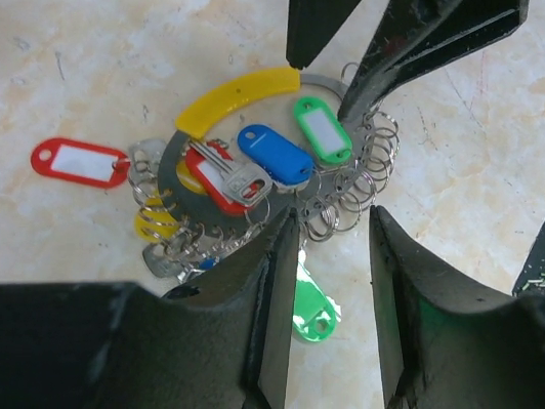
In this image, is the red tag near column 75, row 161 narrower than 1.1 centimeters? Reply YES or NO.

NO

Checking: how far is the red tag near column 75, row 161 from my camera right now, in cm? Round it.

21 centimeters

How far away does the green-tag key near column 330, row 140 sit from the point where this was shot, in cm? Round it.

24 centimeters

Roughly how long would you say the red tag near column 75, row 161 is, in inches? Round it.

2 inches

